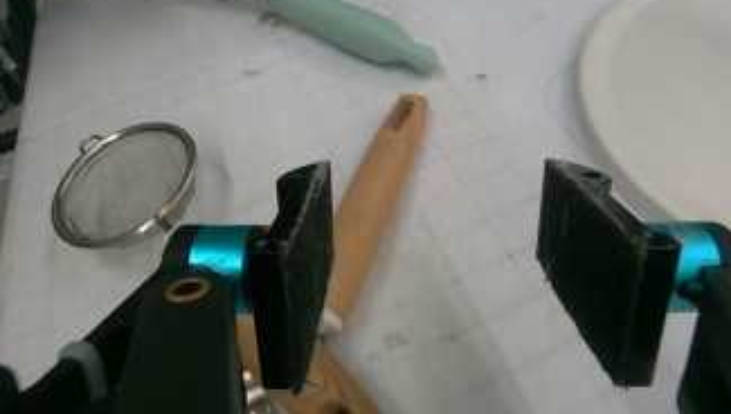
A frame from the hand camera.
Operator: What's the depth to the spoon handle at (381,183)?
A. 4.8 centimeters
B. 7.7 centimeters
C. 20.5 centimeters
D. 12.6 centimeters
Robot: C. 20.5 centimeters
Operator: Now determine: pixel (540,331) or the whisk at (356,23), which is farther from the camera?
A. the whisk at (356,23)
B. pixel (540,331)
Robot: A. the whisk at (356,23)
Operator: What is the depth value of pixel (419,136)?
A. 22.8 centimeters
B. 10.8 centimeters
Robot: A. 22.8 centimeters
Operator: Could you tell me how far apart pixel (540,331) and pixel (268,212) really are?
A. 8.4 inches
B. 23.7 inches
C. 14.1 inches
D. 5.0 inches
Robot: D. 5.0 inches
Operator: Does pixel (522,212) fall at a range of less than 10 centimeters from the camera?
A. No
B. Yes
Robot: A. No
